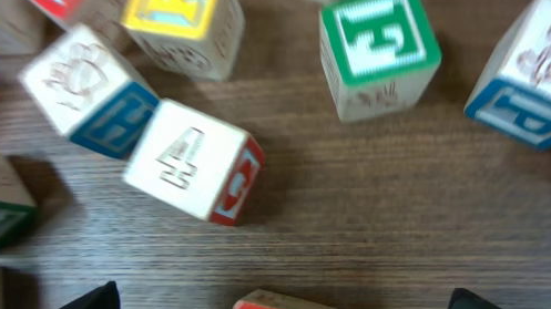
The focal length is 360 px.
1. Jaw opening for the bird-marked cube @ x=199, y=156 in centimetres?
about 3.9 cm
2. At what distance from the camera does the yellow block appear in centimetres?
about 12.1 cm
3. Estimate the camera's range to the bird-marked cube @ x=199, y=156. Use centimetres.
about 10.7 cm
